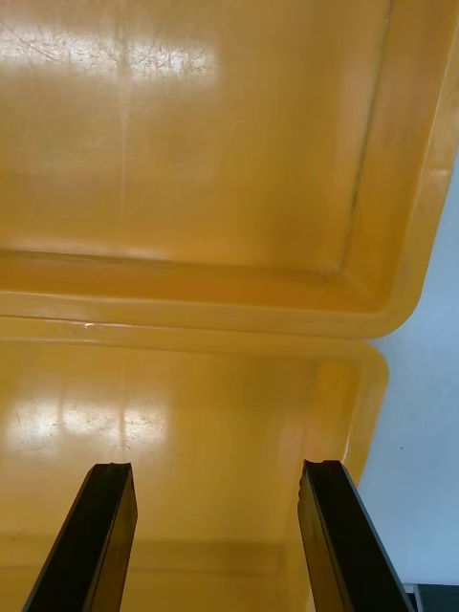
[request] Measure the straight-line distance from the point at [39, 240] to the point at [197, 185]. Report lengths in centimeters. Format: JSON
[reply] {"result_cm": 11.3}
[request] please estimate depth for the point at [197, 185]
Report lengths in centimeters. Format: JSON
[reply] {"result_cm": 24.3}
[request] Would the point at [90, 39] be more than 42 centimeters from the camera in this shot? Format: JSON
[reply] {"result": false}
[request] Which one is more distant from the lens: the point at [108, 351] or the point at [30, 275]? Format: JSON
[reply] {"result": "point at [108, 351]"}
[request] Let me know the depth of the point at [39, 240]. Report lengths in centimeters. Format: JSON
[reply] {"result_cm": 25.2}
